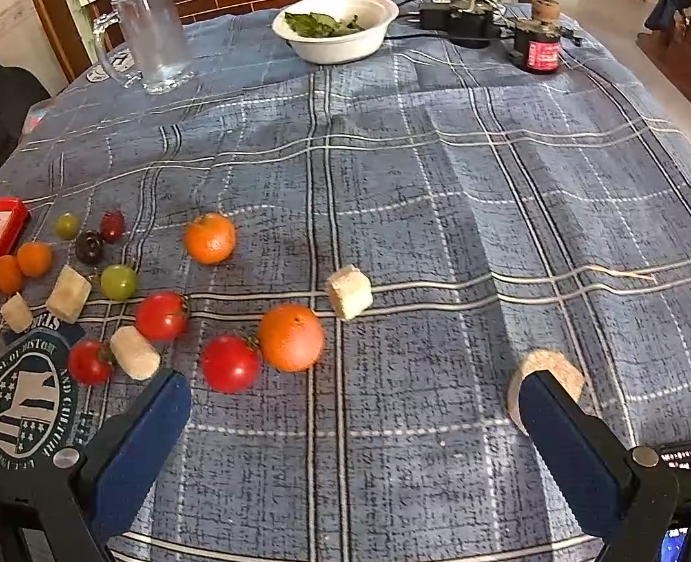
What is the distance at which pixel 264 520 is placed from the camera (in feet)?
0.554

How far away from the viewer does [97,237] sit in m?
0.275

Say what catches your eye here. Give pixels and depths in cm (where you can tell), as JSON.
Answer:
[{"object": "glass mug", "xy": [149, 37]}, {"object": "banana chunk", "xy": [558, 365]}, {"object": "small red jar", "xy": [536, 50], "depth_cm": 35.7}]

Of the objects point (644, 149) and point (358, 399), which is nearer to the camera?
point (358, 399)

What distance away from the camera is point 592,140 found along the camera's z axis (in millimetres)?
299

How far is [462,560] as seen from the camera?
0.146 m

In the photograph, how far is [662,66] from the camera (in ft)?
5.994

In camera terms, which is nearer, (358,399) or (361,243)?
(358,399)

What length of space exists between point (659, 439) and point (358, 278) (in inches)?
7.92

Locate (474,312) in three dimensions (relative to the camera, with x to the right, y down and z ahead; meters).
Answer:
(0.075, 0.019, 0.223)

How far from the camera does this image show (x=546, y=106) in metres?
0.322

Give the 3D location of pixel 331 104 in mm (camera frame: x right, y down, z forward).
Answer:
(-14, -167, 352)

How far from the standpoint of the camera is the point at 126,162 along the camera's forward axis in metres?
0.358

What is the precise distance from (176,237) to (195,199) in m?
0.036

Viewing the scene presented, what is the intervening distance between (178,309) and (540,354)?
0.203m

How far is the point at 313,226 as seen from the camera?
0.272m

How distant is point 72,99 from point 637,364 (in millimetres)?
779

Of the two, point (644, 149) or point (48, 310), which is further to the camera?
point (644, 149)
